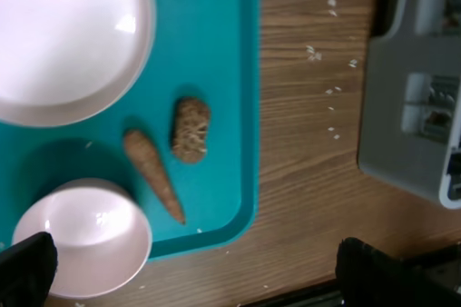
Q1. In the image, should the white plate at column 32, row 46 move up or down to reach the white dish at column 94, row 222?
A1. down

Q2. right or left: where does the white dish at column 94, row 222 have to go to get to the teal tray at column 0, row 163?
A2. left

Q3. Would the gripper's fingertips be short of the white plate at column 32, row 46 after a 10 cm push forward? (yes/no)
A3. yes

Q4. From the camera's view, is the white plate at column 32, row 46 to the left of my hand? (yes/no)
A4. yes

